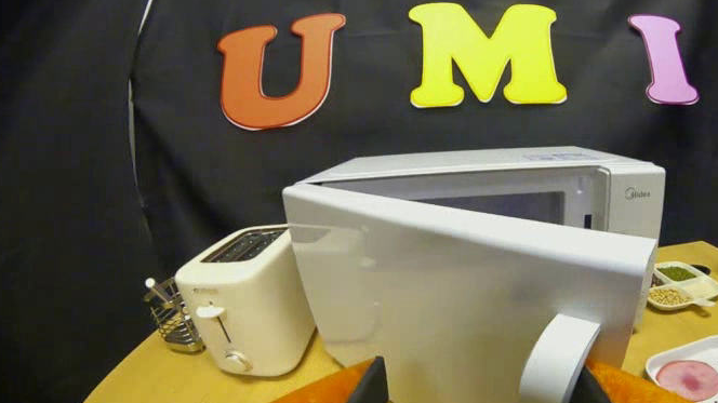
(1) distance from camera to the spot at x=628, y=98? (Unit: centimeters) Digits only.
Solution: 59.1
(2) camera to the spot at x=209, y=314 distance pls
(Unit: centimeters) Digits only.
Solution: 36.2
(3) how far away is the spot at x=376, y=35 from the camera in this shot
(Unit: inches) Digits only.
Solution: 28.3
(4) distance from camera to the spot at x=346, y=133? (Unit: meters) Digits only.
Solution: 0.750
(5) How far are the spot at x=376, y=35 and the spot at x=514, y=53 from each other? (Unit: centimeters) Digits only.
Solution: 32.0
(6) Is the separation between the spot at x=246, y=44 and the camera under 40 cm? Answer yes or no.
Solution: No
